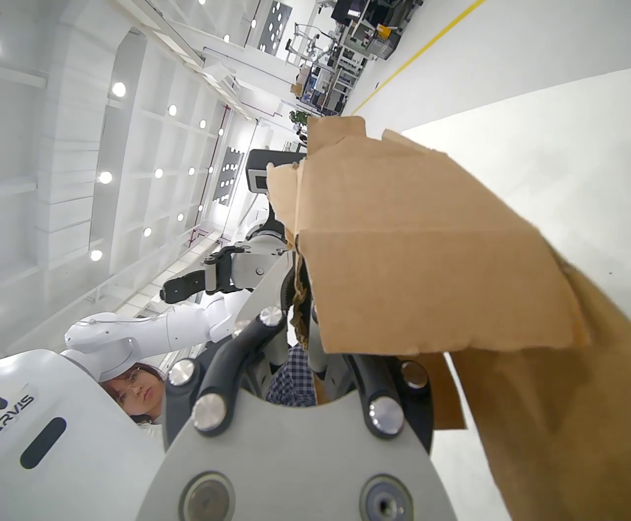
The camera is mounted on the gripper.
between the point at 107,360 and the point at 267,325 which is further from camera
The point at 107,360.
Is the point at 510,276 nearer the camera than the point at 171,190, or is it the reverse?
The point at 510,276.
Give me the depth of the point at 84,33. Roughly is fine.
2.8 m.
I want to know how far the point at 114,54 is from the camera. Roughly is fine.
3.3 m.
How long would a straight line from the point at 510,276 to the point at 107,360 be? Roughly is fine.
0.6 m.
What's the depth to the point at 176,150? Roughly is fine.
5.1 m.
